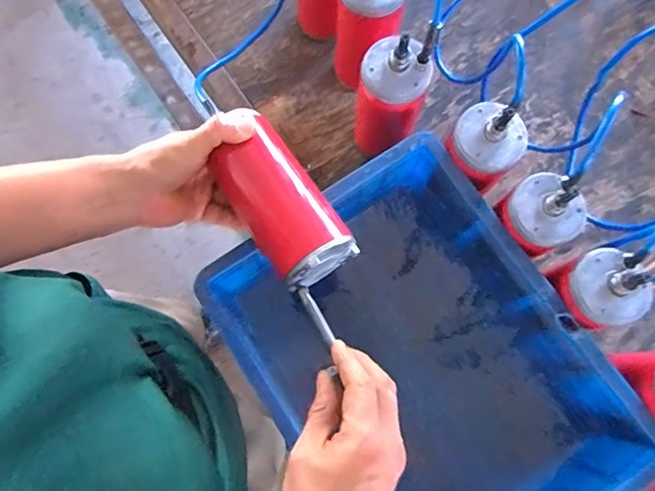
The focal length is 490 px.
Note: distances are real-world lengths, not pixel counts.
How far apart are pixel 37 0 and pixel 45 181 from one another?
1.55 meters

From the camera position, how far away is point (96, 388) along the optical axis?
1.015ft

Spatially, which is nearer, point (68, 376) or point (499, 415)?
point (68, 376)

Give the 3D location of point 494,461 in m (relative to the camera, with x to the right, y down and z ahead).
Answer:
(0.189, 0.244, 0.553)

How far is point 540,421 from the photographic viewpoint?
54.1cm

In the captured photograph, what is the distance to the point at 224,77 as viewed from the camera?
2.237 ft

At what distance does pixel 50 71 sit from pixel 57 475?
61.59 inches

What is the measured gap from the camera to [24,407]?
0.25 meters

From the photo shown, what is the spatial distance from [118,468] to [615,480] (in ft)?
1.43

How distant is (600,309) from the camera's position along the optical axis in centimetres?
45.7

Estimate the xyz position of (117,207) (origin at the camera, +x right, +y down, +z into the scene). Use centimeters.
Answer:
(-18.1, -3.3, 42.0)

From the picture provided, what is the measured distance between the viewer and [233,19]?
698 mm

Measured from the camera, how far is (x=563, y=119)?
0.68 meters

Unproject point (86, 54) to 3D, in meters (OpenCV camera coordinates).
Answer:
(-0.735, -0.586, 1.492)

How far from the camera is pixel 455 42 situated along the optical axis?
0.70 m

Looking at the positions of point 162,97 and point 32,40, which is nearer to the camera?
point 162,97

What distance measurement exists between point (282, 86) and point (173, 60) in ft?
3.25

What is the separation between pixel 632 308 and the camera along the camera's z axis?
1.492 feet

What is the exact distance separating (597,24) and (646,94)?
4.89 inches

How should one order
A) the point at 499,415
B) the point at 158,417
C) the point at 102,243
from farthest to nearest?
the point at 102,243, the point at 499,415, the point at 158,417

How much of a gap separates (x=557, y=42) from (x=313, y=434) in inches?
25.27

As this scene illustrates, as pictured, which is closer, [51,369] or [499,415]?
[51,369]

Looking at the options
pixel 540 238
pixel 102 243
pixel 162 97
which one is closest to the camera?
pixel 540 238
